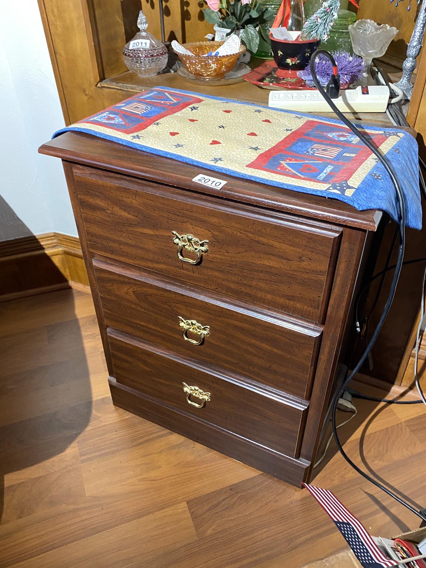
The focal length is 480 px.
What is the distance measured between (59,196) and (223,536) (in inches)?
43.3

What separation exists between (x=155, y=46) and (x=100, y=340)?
87 cm

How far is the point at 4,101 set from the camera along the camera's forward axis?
1.36m

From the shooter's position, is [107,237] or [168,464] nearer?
[107,237]

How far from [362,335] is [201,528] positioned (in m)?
0.62

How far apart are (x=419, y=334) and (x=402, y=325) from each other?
6 cm

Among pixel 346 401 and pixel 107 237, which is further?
pixel 346 401

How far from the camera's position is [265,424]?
1.03m

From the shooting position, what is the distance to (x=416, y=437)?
1231 millimetres

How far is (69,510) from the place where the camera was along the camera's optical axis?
3.56 ft

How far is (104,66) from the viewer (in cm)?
123

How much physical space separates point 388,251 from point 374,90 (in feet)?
1.16

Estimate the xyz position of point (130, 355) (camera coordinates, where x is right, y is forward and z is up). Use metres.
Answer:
(-0.20, 1.14, -0.17)

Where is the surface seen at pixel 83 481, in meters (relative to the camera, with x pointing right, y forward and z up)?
(-0.31, 1.14, -0.47)

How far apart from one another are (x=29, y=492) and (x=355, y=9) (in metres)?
1.44

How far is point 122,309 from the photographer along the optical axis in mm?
1051

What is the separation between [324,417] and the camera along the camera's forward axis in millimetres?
1001

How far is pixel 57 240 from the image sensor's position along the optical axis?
1.63 m

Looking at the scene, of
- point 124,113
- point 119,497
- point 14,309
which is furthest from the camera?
point 14,309

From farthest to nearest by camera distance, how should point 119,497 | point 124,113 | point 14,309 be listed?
point 14,309, point 119,497, point 124,113

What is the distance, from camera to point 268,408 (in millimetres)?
993

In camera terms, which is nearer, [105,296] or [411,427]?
[105,296]

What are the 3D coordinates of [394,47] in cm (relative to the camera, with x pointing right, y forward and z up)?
(46, 121, 59)
